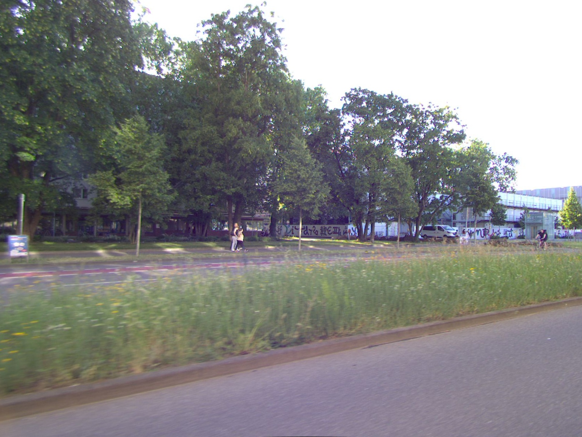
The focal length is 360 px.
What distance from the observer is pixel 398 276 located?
6003 millimetres

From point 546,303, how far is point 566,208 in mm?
44918

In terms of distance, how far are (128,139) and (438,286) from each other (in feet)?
57.0

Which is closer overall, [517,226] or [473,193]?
[473,193]

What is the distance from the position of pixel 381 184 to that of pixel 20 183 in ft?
75.3

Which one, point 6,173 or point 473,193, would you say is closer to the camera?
point 6,173

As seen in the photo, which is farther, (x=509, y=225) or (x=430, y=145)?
(x=509, y=225)

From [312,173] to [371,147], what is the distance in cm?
1320

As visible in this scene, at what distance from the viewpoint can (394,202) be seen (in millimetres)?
28741

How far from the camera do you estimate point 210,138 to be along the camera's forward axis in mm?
26074

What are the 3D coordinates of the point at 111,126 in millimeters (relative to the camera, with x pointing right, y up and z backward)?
(-8760, 4295, -17982)

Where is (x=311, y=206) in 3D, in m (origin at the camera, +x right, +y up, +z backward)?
(1.34, 0.76, -22.74)

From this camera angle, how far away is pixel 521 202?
66.0 meters

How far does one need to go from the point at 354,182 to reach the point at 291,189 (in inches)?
482

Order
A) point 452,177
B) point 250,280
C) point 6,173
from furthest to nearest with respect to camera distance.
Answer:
point 452,177 → point 6,173 → point 250,280

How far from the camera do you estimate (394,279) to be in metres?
5.61

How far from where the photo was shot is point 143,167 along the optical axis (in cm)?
1828

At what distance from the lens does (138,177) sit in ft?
62.6

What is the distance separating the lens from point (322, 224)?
205 feet

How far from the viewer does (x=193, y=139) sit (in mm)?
25871

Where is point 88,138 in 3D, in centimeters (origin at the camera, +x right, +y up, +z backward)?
(-1130, 432, -2072)

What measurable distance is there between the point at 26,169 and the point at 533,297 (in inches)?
1032

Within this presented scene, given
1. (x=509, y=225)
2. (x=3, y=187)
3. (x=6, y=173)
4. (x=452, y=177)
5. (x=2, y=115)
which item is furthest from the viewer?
(x=509, y=225)
